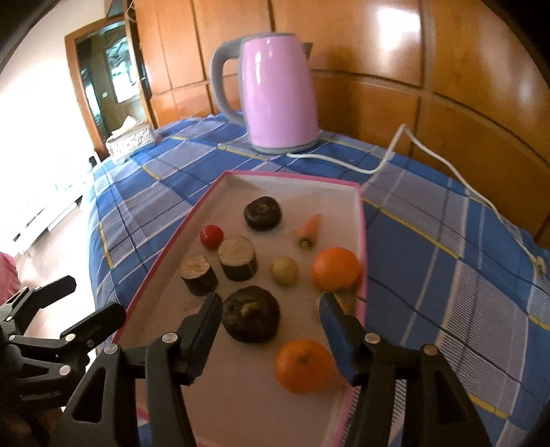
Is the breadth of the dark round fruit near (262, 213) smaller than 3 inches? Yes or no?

Yes

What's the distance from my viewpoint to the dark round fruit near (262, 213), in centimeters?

Approx. 22.5 centimeters

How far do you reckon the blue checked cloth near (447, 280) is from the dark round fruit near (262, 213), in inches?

Approx. 8.9 inches

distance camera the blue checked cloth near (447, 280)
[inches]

Approx. 6.8 inches

